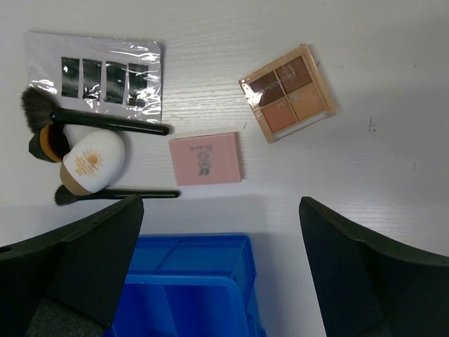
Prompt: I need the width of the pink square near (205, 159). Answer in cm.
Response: Close to 5.1cm.

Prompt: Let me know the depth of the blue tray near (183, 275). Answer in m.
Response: 0.247m, roughly.

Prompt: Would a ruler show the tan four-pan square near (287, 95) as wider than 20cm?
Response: No

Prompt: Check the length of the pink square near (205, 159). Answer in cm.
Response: Around 7.3cm, longest side.

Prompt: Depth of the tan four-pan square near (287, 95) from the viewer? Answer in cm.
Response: I'd say 25.3cm.

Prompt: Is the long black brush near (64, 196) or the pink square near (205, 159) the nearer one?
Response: the pink square

